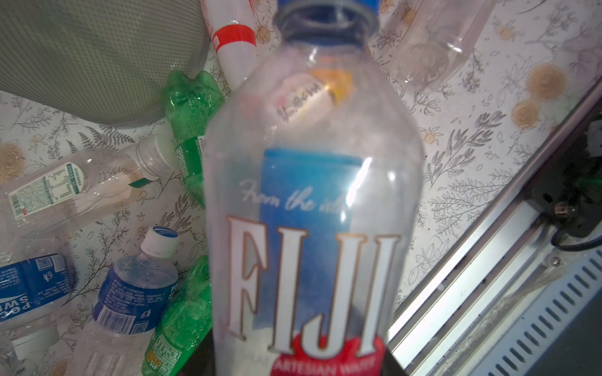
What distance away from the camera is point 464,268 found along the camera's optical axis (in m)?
0.233

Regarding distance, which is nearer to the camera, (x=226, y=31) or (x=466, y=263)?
(x=226, y=31)

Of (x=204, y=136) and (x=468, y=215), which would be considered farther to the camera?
(x=468, y=215)

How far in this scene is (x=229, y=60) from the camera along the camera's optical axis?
217 mm

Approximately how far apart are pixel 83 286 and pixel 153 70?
257 mm

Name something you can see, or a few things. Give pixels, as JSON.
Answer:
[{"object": "clear Fiji bottle", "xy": [313, 228]}]

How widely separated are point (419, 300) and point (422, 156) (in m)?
0.150

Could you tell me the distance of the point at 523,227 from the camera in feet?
0.757

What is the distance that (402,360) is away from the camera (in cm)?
23.4

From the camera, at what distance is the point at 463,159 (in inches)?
9.33

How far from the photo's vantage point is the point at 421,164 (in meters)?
0.231

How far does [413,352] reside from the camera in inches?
9.20

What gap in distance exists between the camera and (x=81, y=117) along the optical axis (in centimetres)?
24.3

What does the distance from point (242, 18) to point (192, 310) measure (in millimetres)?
271

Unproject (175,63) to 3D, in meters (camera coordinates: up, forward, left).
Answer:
(0.130, 0.217, 0.121)

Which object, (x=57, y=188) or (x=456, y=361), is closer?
(x=57, y=188)

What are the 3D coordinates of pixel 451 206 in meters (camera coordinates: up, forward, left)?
(-0.010, 0.236, -0.179)

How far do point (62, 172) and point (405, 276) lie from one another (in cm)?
36.5
